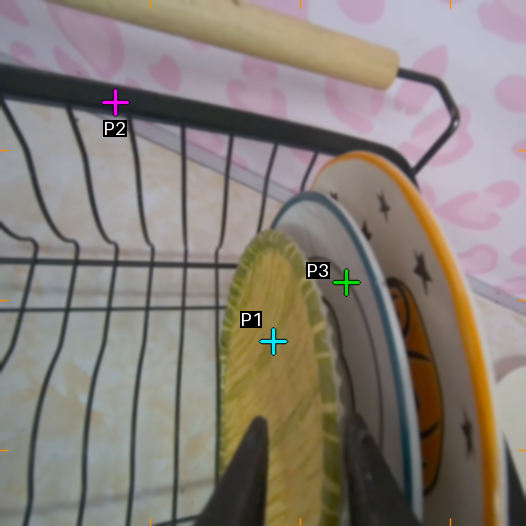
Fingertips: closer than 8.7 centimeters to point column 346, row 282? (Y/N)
Y

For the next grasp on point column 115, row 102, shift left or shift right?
Left

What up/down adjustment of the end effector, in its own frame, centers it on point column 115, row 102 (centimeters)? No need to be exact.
Up by 9 centimeters

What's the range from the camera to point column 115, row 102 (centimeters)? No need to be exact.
14 centimeters

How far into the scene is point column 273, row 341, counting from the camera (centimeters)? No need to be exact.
16 centimeters

